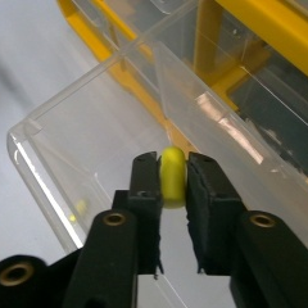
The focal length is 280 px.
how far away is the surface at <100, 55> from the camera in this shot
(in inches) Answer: 13.1
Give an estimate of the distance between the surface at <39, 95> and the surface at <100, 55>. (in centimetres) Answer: 9.6
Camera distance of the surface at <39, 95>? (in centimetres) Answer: 35.4
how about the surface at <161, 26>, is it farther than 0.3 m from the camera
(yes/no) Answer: no
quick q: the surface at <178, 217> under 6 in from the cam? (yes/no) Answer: no
